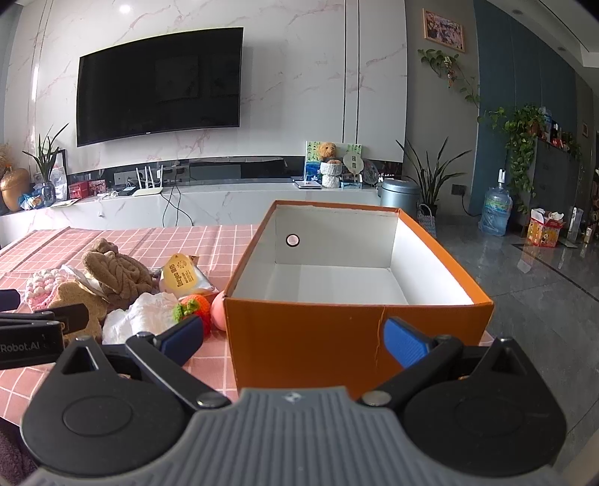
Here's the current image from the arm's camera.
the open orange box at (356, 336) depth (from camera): 193 mm
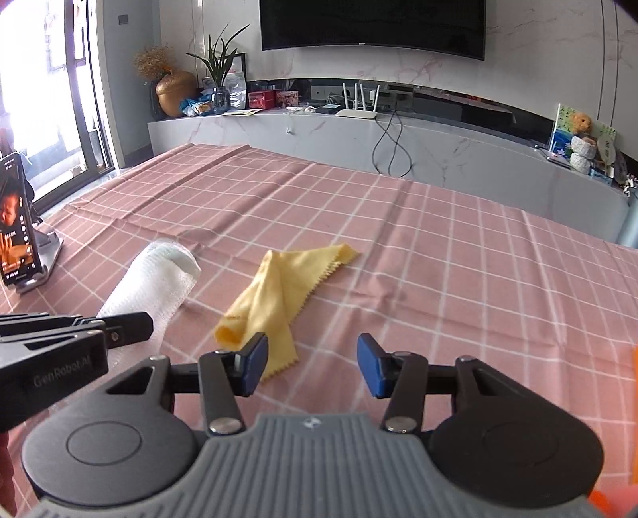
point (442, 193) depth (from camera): 395 mm
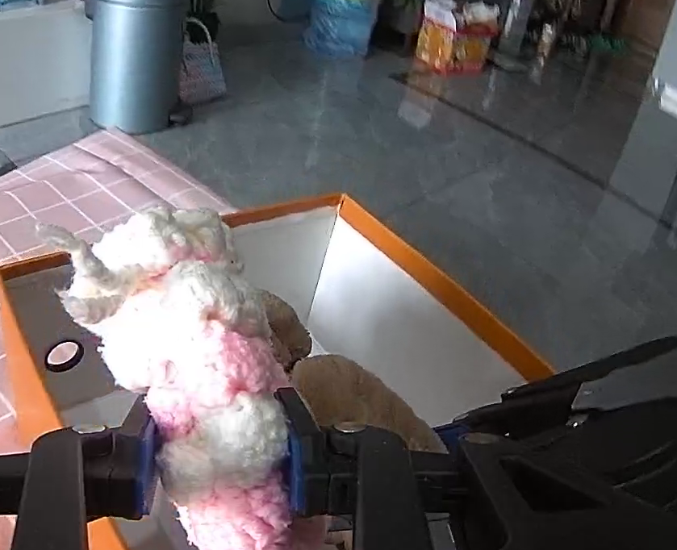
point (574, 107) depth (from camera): 2724 mm
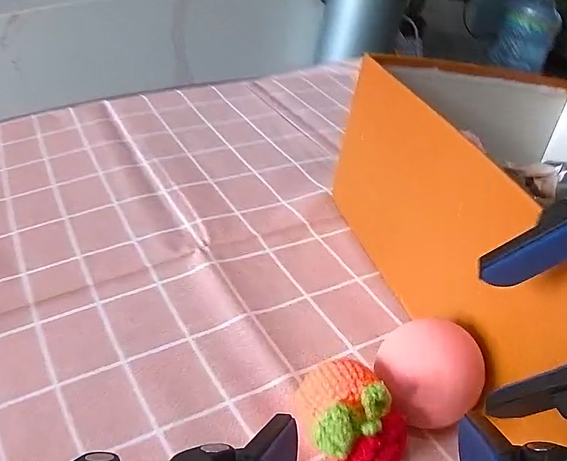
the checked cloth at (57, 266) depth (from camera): 300 mm
